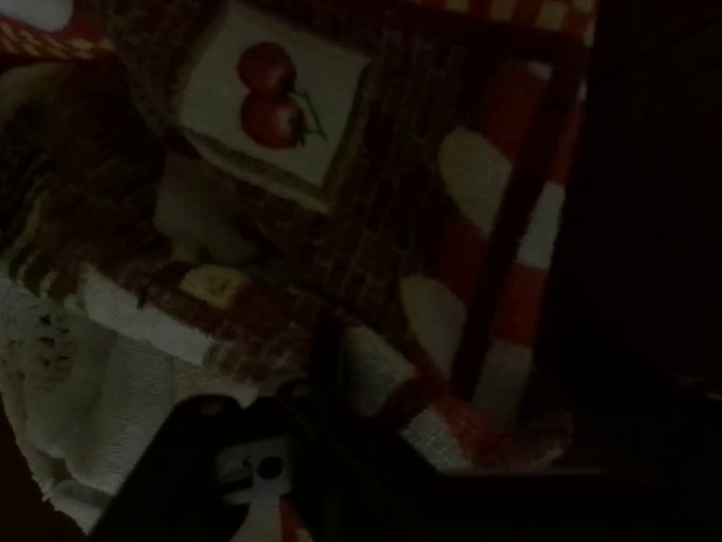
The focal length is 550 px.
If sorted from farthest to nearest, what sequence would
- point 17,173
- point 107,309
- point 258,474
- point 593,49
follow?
point 17,173 > point 107,309 > point 593,49 > point 258,474

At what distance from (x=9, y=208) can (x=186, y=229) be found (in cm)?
7.1

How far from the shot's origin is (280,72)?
6.49 inches

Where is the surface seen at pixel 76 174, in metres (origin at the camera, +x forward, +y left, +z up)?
(0.197, 0.102, 0.035)

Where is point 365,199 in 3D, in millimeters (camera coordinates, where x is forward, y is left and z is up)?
(165, -1, 21)

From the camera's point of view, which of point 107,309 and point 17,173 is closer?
point 107,309

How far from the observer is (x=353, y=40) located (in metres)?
0.163

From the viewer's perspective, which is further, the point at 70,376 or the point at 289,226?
the point at 70,376

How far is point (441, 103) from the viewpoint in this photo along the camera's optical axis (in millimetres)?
157

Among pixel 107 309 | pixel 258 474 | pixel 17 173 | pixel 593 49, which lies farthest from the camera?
pixel 17 173

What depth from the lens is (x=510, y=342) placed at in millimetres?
148

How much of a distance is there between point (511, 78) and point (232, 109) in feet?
0.274

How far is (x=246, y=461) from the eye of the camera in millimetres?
112

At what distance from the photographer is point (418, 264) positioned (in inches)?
6.21

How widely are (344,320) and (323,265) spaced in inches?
0.75

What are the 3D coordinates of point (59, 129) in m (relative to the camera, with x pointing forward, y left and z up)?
(0.205, 0.112, 0.053)

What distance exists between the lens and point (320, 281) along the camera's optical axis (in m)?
0.167

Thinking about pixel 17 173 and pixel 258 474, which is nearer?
pixel 258 474

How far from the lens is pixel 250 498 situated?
11.6 cm

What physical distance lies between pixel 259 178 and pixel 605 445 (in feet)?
0.427

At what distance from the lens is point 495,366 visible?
0.488 feet

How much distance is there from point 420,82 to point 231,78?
0.188 ft

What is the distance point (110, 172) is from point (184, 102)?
1.77 inches
